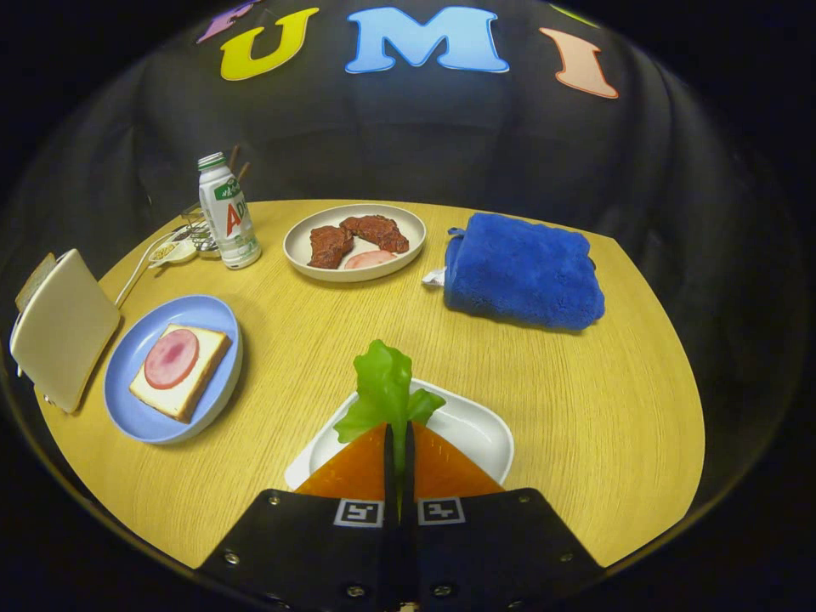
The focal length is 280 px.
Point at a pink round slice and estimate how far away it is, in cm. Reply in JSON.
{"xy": [360, 260], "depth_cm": 36.1}
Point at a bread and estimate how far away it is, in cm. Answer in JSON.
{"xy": [172, 400], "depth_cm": 18.4}
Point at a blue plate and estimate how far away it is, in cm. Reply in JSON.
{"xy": [198, 311], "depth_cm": 27.9}
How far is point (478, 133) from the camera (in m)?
0.444
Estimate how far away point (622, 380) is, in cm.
21.9
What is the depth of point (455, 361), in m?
0.251
